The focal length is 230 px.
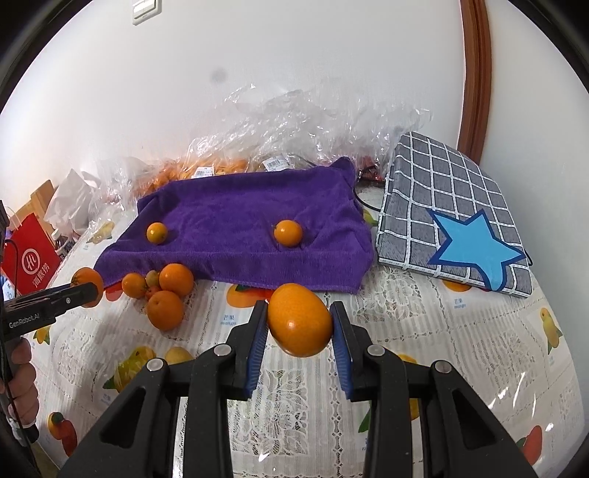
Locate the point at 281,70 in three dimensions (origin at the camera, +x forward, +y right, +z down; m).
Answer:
(0.382, -0.037, -0.394)

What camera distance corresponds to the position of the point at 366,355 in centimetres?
7.3

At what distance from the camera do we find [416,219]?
0.279 meters

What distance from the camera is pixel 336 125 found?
35.3cm

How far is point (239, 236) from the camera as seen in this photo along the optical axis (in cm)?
29.8

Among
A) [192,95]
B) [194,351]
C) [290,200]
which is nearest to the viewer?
[194,351]

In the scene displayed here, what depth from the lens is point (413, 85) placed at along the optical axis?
379mm

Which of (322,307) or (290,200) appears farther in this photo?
(290,200)

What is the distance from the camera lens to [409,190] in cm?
30.3

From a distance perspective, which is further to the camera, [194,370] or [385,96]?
[385,96]

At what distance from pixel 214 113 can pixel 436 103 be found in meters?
0.532

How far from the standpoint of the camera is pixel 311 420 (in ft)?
0.446

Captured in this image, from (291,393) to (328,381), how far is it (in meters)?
0.032

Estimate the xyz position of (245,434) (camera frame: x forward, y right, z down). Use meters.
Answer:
(0.127, -0.041, 0.141)

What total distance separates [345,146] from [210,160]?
0.935 ft

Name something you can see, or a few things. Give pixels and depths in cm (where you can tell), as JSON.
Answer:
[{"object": "smooth oval orange", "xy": [300, 319], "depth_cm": 9.8}, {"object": "fruit-print tablecloth", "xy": [460, 368]}, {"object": "red bag", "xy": [31, 254]}, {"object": "blue star", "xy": [457, 224], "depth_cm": 26.3}]

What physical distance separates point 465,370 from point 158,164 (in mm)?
685

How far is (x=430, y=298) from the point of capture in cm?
21.0
